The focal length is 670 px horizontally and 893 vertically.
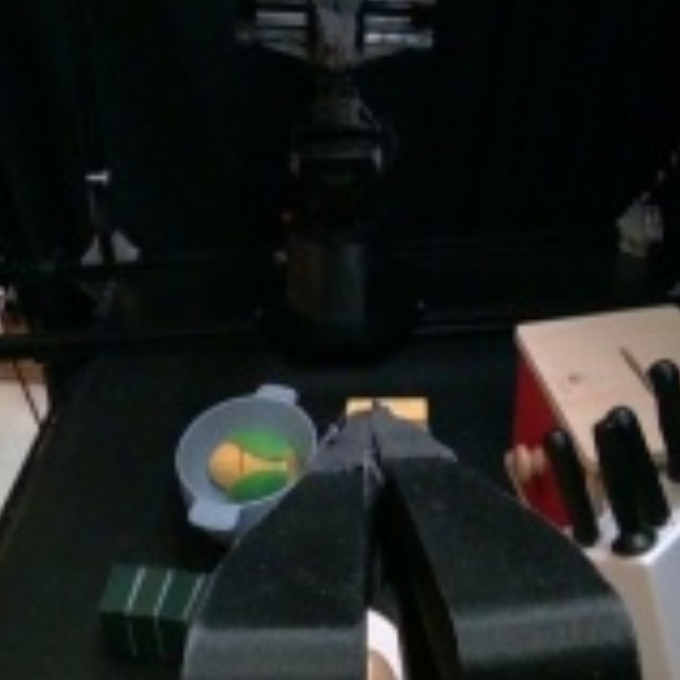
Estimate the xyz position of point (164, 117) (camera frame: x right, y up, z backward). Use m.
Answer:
(-0.247, 0.234, -0.950)

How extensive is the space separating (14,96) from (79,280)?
203 millimetres

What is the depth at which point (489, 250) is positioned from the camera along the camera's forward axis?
3.216ft

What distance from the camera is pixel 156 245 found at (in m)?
1.01

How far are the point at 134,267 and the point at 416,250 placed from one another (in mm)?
406

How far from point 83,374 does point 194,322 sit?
143 mm

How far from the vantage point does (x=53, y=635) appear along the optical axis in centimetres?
50.1

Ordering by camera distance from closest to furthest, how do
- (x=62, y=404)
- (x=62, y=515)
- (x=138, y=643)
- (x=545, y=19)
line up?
(x=138, y=643) → (x=62, y=515) → (x=62, y=404) → (x=545, y=19)

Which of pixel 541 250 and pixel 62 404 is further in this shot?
pixel 541 250

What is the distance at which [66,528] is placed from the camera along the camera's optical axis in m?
0.59

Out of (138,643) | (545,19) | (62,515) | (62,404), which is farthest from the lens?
(545,19)

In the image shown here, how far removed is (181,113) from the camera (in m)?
0.95

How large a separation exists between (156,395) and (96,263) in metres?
0.28

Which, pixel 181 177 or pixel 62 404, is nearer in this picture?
pixel 62 404

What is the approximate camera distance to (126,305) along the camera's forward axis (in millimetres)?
887

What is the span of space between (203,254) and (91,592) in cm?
53.3

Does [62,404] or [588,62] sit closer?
[62,404]

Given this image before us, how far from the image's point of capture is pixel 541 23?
0.91m

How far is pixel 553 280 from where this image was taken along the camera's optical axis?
0.90 meters

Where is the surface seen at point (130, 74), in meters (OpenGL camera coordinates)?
(-0.289, 0.273, -0.929)

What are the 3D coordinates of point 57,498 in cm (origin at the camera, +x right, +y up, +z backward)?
(-26.1, -11.0, -61.7)

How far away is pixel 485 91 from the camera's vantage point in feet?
3.10

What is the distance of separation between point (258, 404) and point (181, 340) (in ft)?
0.68
